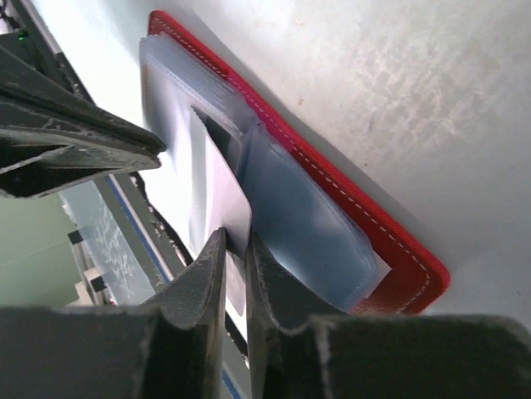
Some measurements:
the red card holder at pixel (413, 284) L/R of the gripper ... right
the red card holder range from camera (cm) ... 9.8
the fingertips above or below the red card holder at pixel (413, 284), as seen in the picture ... above
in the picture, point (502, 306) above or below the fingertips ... below
